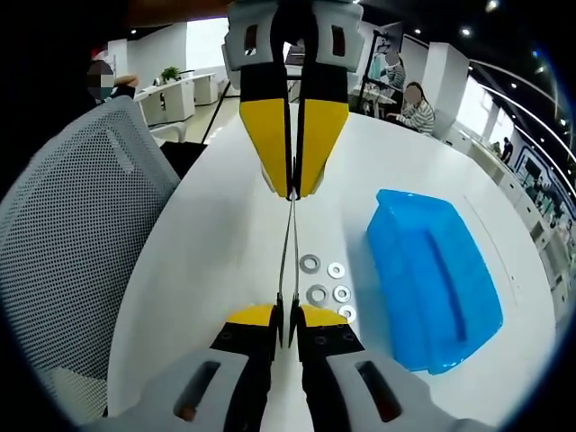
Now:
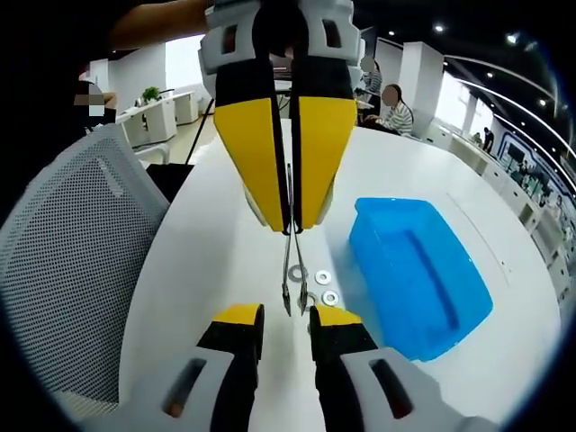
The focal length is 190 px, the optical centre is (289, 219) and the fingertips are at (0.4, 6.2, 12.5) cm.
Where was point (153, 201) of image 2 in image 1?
[164, 177]
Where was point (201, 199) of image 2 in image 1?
[213, 177]
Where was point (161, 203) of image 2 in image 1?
[172, 179]
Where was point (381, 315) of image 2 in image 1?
[392, 318]
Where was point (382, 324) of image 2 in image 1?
[392, 328]
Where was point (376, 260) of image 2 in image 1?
[394, 257]
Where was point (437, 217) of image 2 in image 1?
[457, 219]
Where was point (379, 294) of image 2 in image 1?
[392, 295]
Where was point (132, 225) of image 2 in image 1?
[139, 199]
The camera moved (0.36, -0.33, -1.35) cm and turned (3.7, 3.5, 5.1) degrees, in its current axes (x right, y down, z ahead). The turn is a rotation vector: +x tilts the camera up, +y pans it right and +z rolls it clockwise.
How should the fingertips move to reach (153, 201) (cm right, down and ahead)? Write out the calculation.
In image 1: (164, 177)
Lens distortion: too large to triangulate
Depth ≈ 21.9 cm
Right of the camera ≈ -19.2 cm
Down from the camera ≈ -2.7 cm
Offset = (right, down, depth) − fingertips = (-19.2, -2.7, 21.9) − (0.4, 6.2, 12.5) = (-19.6, -8.9, 9.4) cm
Between the fingers? no
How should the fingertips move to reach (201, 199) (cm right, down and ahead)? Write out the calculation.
In image 1: (213, 177)
Lens distortion: small
Corrected for the turn = (213, 177) rotated by (-3.7, -3.5, -5.1) degrees = (197, 196)
Parallax in x = 197 − 201 = -4 px, too small to triangulate
Depth ≈ 25.3 cm
Right of the camera ≈ -12.7 cm
Down from the camera ≈ -3.0 cm
Offset = (right, down, depth) − fingertips = (-12.7, -3.0, 25.3) − (0.4, 6.2, 12.5) = (-13.1, -9.2, 12.8) cm
Between the fingers? no
